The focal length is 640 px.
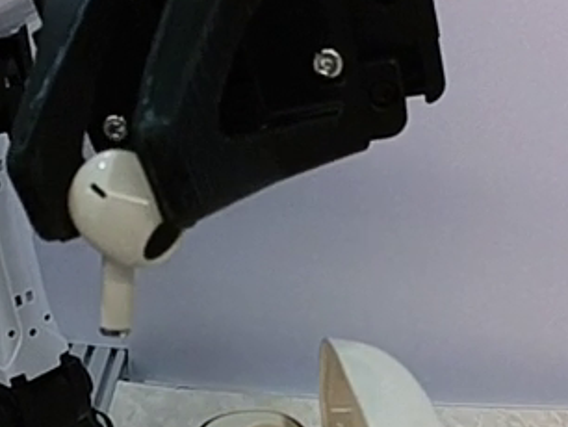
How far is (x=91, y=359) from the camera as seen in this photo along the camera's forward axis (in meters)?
0.734

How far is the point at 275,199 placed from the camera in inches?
26.62

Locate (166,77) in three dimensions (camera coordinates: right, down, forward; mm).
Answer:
(-16, -18, 83)

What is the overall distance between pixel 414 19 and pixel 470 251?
1.963 ft

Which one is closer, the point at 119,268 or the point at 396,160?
the point at 119,268

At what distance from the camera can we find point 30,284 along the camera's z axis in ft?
1.549

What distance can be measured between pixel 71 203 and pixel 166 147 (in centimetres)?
2.0

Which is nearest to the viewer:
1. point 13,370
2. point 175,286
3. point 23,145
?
point 23,145

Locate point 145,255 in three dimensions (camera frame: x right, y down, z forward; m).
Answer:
(-0.019, 0.006, 0.088)

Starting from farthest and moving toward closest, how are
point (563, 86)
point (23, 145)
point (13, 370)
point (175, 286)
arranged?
point (175, 286)
point (563, 86)
point (13, 370)
point (23, 145)

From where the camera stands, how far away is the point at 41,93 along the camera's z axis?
3.52 inches

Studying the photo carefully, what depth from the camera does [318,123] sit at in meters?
0.125

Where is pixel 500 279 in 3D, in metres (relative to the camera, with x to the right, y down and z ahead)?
(0.258, 0.075, 0.723)

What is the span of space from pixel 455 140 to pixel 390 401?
602 mm

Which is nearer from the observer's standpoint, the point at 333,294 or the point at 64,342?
the point at 64,342

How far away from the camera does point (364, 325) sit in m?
0.742

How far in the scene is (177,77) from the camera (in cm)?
8.2

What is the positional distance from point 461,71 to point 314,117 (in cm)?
54.0

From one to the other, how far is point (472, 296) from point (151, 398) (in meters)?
0.395

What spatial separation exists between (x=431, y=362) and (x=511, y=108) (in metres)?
0.330

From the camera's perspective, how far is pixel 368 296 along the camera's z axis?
72.6 cm

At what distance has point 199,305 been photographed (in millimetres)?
726

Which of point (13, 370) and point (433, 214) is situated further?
point (433, 214)
